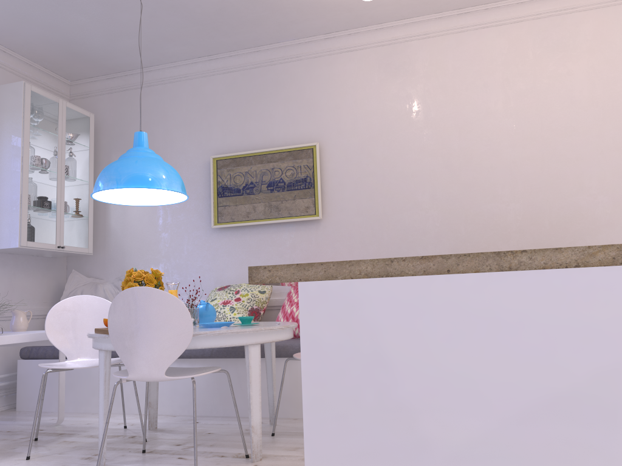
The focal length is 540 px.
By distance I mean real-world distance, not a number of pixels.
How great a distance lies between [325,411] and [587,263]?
2.18 ft

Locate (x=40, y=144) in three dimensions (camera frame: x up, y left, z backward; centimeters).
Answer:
(71, 217, -432)

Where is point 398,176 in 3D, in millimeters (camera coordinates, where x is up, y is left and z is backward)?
(440, -682, -4216)

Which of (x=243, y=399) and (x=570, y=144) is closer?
(x=243, y=399)

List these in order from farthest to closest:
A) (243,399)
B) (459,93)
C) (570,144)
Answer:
1. (459,93)
2. (570,144)
3. (243,399)

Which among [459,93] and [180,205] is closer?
[459,93]

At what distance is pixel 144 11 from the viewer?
3.99m

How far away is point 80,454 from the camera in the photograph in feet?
9.27

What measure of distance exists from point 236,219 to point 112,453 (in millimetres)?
2156

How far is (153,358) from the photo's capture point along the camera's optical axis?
7.73 ft

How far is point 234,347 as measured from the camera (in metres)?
3.61

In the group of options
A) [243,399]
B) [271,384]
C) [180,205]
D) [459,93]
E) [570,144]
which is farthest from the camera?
[180,205]

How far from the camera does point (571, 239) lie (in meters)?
3.81

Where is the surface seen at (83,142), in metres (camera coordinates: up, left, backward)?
(0.81, 2.03, -4.81)

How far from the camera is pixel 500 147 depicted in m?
4.01

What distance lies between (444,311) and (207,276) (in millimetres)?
3602

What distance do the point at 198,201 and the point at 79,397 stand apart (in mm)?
1811

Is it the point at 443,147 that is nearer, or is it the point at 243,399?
the point at 243,399

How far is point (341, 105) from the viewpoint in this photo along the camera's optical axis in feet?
14.5

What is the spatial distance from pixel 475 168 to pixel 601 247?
3.03 meters

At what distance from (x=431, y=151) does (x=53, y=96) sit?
314cm

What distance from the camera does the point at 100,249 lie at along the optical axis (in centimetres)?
495

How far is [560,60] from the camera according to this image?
3.96 meters
